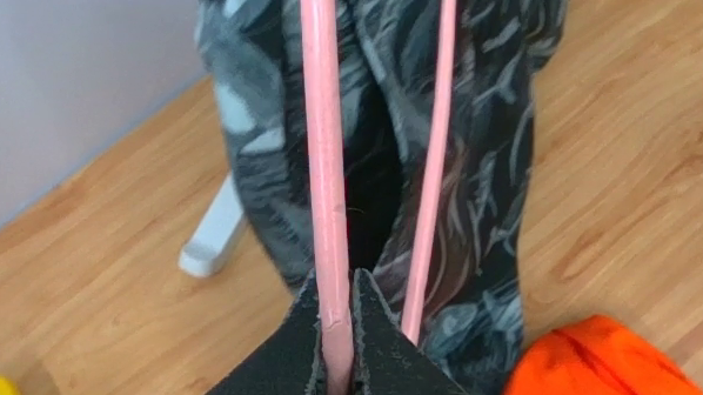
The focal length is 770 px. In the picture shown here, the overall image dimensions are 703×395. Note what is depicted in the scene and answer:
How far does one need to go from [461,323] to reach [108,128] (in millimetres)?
363

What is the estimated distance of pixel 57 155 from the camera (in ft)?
2.21

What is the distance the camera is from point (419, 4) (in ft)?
0.93

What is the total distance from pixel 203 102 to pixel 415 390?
631mm

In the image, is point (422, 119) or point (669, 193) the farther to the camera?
point (669, 193)

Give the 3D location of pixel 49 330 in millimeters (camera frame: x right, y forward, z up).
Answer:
(-254, 639, -112)

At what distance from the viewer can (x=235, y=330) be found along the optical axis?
0.60m

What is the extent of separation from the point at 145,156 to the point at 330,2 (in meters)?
0.62

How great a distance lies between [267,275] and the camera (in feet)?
2.02

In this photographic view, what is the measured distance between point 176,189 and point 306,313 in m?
0.57

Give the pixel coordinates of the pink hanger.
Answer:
(313,25)

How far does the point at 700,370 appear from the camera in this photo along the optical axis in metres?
0.52

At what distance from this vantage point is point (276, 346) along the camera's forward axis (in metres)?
0.10

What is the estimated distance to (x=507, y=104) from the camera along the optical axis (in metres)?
0.47

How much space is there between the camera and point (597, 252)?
0.57 meters

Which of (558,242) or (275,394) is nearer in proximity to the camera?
(275,394)

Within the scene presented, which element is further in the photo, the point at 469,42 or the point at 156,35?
the point at 156,35

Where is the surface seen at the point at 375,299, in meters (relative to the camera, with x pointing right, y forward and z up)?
(0.004, 0.126, -0.017)
